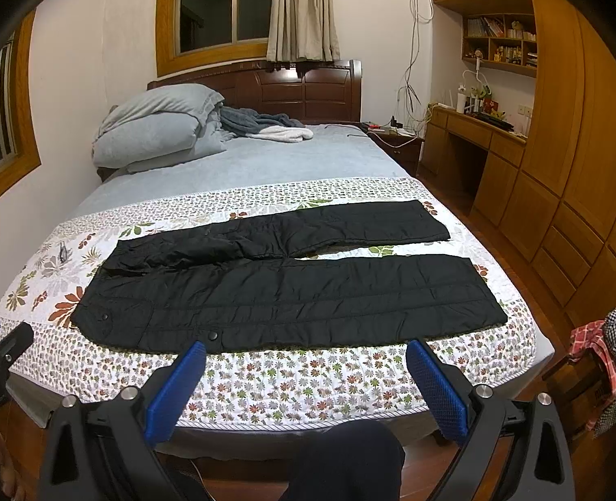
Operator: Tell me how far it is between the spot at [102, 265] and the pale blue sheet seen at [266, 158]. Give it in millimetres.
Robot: 882 mm
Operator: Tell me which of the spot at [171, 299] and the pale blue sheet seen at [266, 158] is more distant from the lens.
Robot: the pale blue sheet seen at [266, 158]
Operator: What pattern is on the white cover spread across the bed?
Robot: It has a print of colourful leaves and small plants.
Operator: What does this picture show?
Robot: A bedroom seen from a gripper facing a bed with black padded trousers laid out on it, with pillows at the far end and wooden cabinets along the right wall.
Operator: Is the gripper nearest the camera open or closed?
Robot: It is open.
